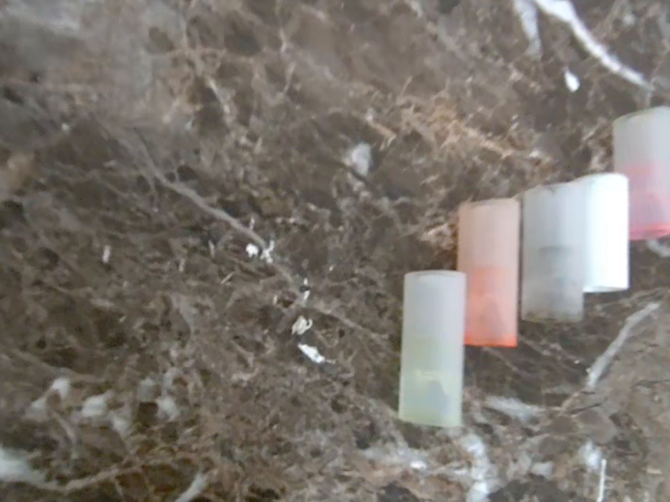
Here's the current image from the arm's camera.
Depth-wise, which is further back, point (500, 147) or point (19, 226)?
Options: point (19, 226) | point (500, 147)
point (500, 147)
I'd like the distance from the camera to point (222, 89).
Options: 28.6 centimetres | 18.2 centimetres | 11.6 centimetres | 45.0 centimetres
11.6 centimetres
Tell me if point (630, 465) is farther away than point (13, 225).
Options: No | Yes
Yes
